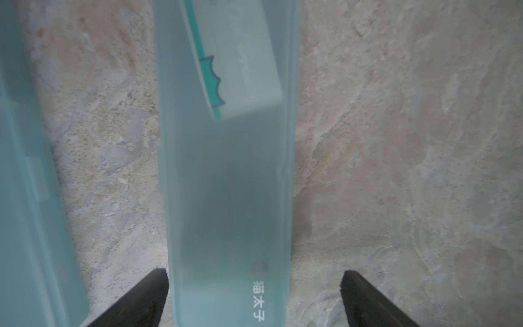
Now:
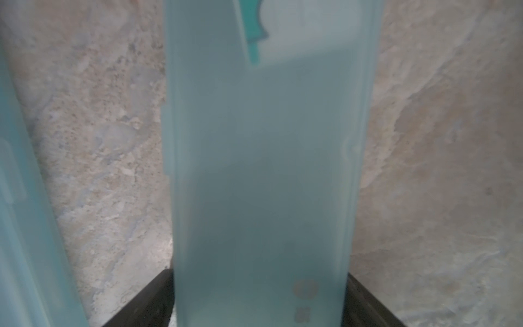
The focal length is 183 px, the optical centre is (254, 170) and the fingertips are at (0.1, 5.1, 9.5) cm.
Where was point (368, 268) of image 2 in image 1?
[299, 256]
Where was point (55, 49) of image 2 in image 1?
[75, 94]
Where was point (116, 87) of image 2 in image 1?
[117, 121]
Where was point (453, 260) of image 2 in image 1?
[360, 251]
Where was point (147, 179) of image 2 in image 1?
[137, 187]
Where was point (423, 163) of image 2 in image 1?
[334, 181]
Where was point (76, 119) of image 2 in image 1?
[87, 142]
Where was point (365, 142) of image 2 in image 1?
[293, 166]
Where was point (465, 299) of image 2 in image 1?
[371, 281]
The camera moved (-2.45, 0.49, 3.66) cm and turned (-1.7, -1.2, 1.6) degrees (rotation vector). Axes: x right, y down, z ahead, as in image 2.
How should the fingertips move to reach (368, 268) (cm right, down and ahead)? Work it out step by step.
In image 1: (299, 256)
Lens distortion: small
Corrected for the turn = (299, 256) rotated by (1.7, 1.2, -1.6) degrees = (305, 249)
Disparity in x = 305 − 368 = -63 px
Pixels from centre = 305 − 254 = 51 px
Depth = (focal length × move right − pixels from centre × move ahead) / disparity = (183 × (-2.45) − 51 × 3.66) / (-63) = (-448.35 − 186.66) / (-63) = -635.01 / (-63) = 10.1 cm
Right of the camera ≈ 6.3 cm
Down from the camera ≈ 5.0 cm
From the fingertips = (right, down, depth) − fingertips = (6.3, 5.0, 10.1) − (0.1, 5.1, 9.5) = (6.2, -0.1, 0.6) cm
Between the fingers? no
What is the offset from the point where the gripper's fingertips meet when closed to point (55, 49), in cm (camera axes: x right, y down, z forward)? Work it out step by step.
In image 1: (75, 94)
Lens distortion: small
Corrected for the turn = (75, 94) rotated by (1.7, 1.2, -1.6) degrees = (78, 94)
Disparity in y = 94 − 49 = 45 px
Pixels from centre = 94 − 170 = -76 px
Depth = (focal length × move down − pixels from centre × move ahead) / disparity = (183 × 0.49 − (-76) × 3.66) / 45 = (89.67 − (-278.16)) / 45 = 367.83 / 45 = 8.2 cm
Right of the camera ≈ -8.9 cm
Down from the camera ≈ -5.1 cm
From the fingertips = (right, down, depth) − fingertips = (-8.9, -5.1, 8.2) − (0.1, 5.1, 9.5) = (-9.0, -10.2, -1.3) cm
Between the fingers? no
